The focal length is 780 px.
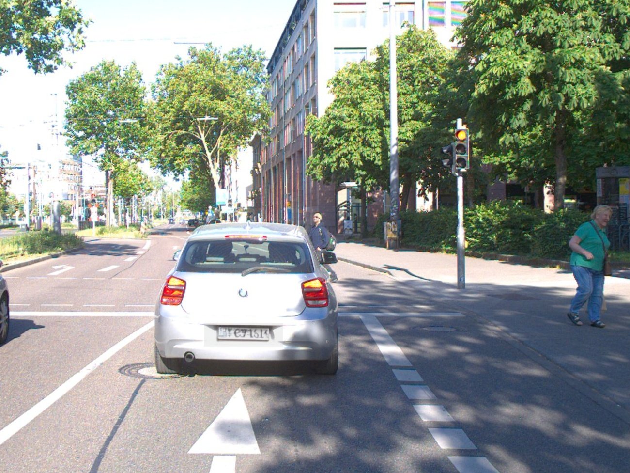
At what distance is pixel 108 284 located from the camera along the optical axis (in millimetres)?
17241

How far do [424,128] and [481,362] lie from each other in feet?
99.5

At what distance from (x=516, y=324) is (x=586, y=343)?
176 cm

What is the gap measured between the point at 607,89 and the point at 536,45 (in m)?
3.03

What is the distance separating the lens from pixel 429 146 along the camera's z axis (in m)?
37.9

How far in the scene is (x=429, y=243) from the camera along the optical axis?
32.7 meters

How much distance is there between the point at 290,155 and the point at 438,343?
231 ft

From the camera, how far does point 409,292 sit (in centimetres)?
1642

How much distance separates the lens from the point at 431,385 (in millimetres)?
7217

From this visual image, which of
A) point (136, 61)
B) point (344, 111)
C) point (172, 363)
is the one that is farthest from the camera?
point (136, 61)

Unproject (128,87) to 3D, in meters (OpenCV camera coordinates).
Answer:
(-14.45, -10.99, 59.69)

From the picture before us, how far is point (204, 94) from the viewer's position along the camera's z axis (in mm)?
78721

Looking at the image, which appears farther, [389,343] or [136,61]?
[136,61]

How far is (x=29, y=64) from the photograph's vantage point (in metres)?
20.0

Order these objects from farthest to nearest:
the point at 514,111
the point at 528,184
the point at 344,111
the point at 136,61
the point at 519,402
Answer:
the point at 136,61
the point at 528,184
the point at 344,111
the point at 514,111
the point at 519,402

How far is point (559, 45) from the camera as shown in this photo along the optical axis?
23.2 m

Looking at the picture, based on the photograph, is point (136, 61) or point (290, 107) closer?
point (136, 61)

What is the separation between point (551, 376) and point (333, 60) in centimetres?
5419

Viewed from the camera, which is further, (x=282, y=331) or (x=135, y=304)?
(x=135, y=304)

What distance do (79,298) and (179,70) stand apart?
6596cm

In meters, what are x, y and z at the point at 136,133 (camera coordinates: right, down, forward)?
(-14.08, -7.75, 60.85)

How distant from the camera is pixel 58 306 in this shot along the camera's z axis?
1283 cm

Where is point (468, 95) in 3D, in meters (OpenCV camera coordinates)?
(5.14, -4.52, 26.57)
